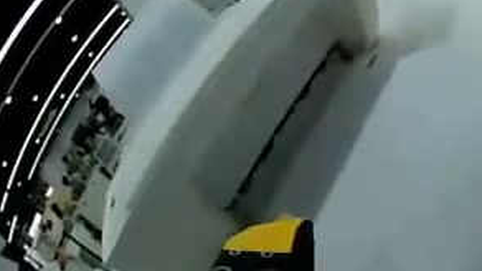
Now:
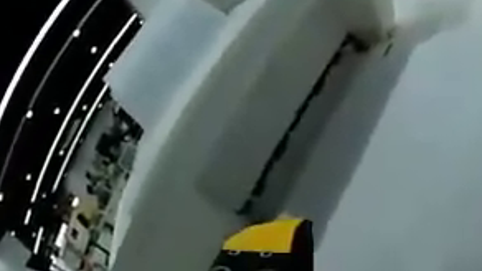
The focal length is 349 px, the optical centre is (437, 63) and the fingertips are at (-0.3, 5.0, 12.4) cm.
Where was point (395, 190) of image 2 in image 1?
[379, 193]
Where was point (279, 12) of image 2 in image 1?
[273, 23]
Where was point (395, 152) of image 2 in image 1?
[379, 159]
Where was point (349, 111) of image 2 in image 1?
[333, 118]
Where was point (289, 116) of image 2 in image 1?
[275, 120]
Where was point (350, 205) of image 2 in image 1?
[336, 208]
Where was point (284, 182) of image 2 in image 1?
[270, 182]
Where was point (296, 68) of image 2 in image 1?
[285, 75]
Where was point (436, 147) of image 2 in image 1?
[417, 155]
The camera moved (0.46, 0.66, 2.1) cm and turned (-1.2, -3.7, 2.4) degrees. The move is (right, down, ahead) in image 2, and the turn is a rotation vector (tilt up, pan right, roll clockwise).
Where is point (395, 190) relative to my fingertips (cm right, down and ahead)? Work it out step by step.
In image 1: (379, 193)
Lens distortion: too large to triangulate
Estimated depth: about 19.2 cm
Right of the camera: about -2.5 cm
Down from the camera: about 7.4 cm
Offset = (right, down, depth) - fingertips = (-2.5, 7.4, 19.2) - (-0.3, 5.0, 12.4) = (-2.2, 2.4, 6.8) cm
If I closed now, would that point be between the fingertips? no
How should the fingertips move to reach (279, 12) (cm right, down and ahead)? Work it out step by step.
In image 1: (273, 23)
Lens distortion: too large to triangulate
Estimated depth: about 25.6 cm
Right of the camera: about -12.6 cm
Down from the camera: about -4.1 cm
Offset = (right, down, depth) - fingertips = (-12.6, -4.1, 25.6) - (-0.3, 5.0, 12.4) = (-12.3, -9.1, 13.2) cm
If I closed now, would that point be between the fingertips? no
